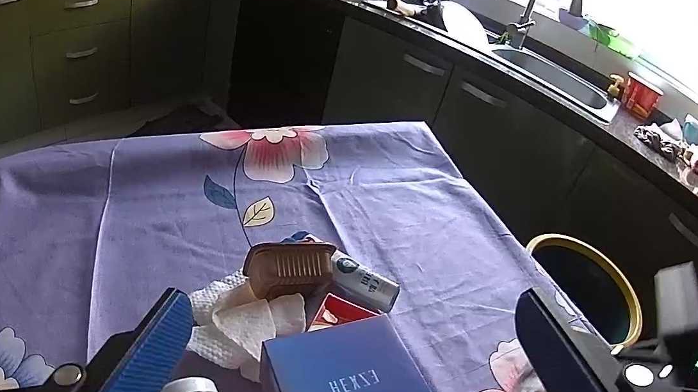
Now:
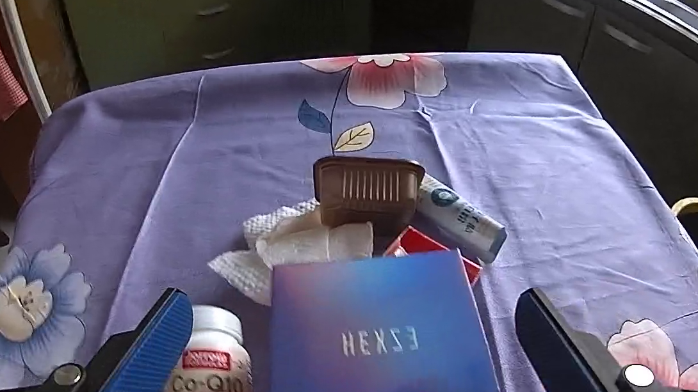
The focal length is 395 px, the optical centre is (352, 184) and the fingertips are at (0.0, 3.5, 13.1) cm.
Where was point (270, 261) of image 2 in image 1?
[229, 332]
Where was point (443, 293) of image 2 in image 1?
[383, 345]
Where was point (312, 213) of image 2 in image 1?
[243, 287]
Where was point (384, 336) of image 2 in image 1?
[356, 379]
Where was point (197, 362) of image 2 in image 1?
out of view
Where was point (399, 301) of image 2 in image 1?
[358, 354]
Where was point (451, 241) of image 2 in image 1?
[357, 299]
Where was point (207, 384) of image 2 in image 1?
out of view
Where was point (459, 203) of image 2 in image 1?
[361, 269]
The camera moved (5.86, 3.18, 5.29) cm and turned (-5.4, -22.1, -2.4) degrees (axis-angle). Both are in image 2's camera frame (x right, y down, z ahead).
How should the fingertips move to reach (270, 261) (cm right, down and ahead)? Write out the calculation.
In image 1: (229, 332)
Lens distortion: too large to triangulate
Estimated depth ≈ 21.3 cm
Right of the camera ≈ -4.5 cm
Down from the camera ≈ 4.3 cm
From the fingertips = (right, down, depth) - fingertips = (-4.5, 4.3, 21.3) - (0.0, 3.5, 13.1) = (-4.5, 0.8, 8.2) cm
Between the fingers? no
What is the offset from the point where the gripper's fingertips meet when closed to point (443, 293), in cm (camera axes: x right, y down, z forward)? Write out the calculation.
In image 1: (383, 345)
Lens distortion: small
Without the rotation = (383, 345) rotated by (5.4, 22.1, 2.4) degrees = (539, 322)
Shift in x = 539 - 443 = 96 px
Pixels from centre = 539 - 352 = 187 px
Depth = (focal length * move right - pixels from centre * move ahead) / shift = (395 * 5.86 - 187 * 5.29) / 96 = (2314.7 - 989.23) / 96 = 1325.47 / 96 = 13.8 cm
Right of the camera ≈ 3.3 cm
Down from the camera ≈ 4.0 cm
From the fingertips = (right, down, depth) - fingertips = (3.3, 4.0, 13.8) - (0.0, 3.5, 13.1) = (3.3, 0.5, 0.7) cm
Between the fingers? maybe
